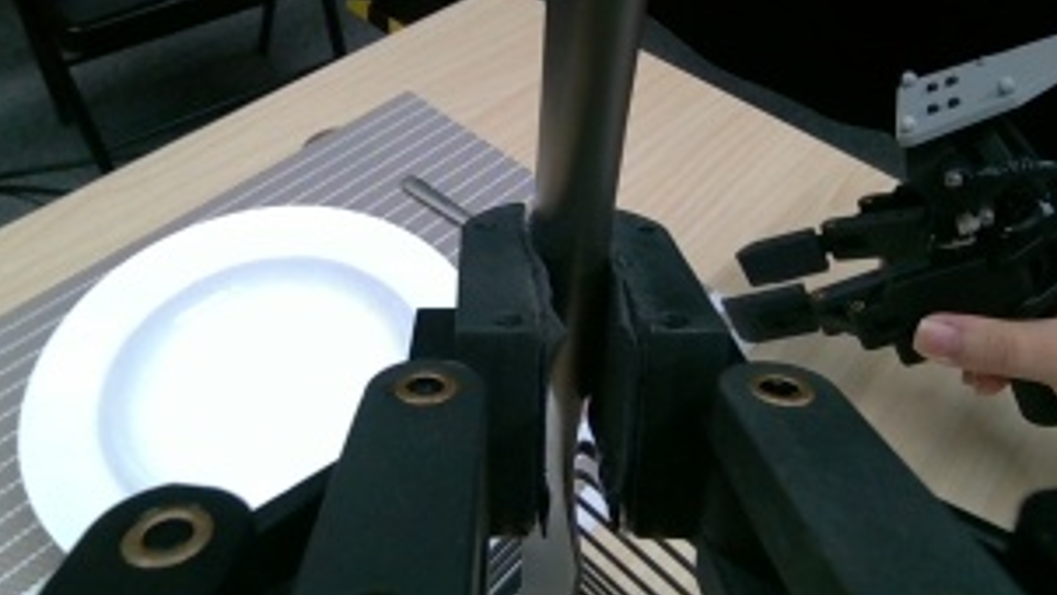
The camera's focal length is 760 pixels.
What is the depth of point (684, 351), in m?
0.077
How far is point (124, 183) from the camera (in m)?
0.484
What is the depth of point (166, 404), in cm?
36.5
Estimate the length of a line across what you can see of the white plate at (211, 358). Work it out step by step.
True size ≈ 20.7 cm
Opposite edges: (26, 482), (425, 243)
Size in the image = √((425 - 26)² + (482 - 243)²) = 465 px
